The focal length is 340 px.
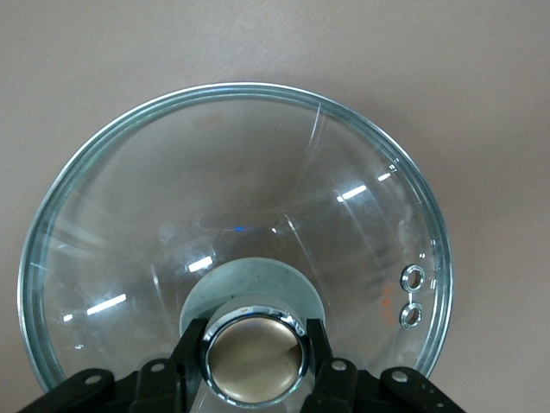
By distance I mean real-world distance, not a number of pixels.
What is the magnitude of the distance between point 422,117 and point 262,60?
0.100 m

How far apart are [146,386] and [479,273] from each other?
0.747ft

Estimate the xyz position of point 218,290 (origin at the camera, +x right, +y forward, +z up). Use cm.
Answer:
(-2.5, 14.7, -3.7)

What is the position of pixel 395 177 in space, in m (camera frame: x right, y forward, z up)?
(0.063, 0.174, 0.015)

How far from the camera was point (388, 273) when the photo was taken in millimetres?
188

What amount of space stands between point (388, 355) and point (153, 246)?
0.490 feet

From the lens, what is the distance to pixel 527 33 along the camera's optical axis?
0.621ft

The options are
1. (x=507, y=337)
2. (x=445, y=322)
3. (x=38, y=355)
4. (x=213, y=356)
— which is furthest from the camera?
(x=507, y=337)

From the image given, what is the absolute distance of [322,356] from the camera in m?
0.122

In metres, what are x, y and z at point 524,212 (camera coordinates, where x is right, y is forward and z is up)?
(0.169, 0.223, -0.004)

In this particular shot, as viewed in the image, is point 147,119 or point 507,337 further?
point 507,337

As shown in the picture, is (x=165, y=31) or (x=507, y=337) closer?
(x=165, y=31)

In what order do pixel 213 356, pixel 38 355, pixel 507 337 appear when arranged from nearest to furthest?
pixel 213 356, pixel 38 355, pixel 507 337

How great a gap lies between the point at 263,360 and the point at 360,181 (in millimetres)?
101

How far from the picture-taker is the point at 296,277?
14.9cm

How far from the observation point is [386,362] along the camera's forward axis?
0.642 ft

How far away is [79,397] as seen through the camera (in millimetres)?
97

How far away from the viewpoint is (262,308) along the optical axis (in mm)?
131

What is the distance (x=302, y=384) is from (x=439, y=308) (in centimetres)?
9.4

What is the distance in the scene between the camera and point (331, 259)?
0.612 feet

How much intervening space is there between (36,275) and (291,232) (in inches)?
5.23

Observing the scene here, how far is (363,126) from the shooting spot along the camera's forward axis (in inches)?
6.54

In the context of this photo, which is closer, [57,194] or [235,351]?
[235,351]
